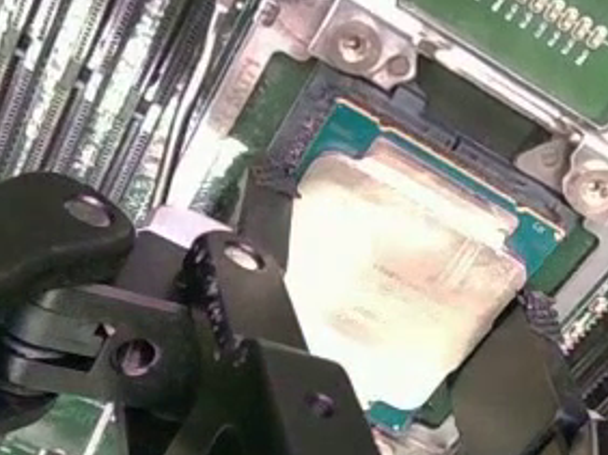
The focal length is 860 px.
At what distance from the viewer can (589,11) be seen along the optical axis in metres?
0.134

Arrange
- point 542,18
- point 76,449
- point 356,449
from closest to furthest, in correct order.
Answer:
1. point 356,449
2. point 542,18
3. point 76,449

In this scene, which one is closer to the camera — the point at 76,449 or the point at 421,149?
the point at 421,149

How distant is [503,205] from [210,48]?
0.177 feet

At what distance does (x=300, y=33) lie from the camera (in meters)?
0.137

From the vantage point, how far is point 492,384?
0.138 meters

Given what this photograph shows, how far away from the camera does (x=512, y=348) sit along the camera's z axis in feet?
0.450

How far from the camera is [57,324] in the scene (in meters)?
0.098

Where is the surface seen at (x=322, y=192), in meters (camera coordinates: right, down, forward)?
(0.003, -0.005, 0.141)

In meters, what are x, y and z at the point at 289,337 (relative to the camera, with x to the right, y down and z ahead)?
(-0.002, 0.013, 0.098)

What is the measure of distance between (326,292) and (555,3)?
5.8 centimetres

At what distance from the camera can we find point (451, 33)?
137 millimetres

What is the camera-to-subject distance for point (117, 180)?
0.496 feet

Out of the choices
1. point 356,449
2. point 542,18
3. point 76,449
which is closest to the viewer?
point 356,449

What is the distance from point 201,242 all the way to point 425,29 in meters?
0.051

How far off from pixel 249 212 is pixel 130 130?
0.031 m

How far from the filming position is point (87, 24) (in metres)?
0.139

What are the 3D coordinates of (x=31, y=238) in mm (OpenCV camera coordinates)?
(-29, 1, 94)

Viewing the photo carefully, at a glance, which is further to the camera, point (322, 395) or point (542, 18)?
point (542, 18)

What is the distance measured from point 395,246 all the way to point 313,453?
0.228 ft

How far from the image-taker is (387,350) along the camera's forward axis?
148mm
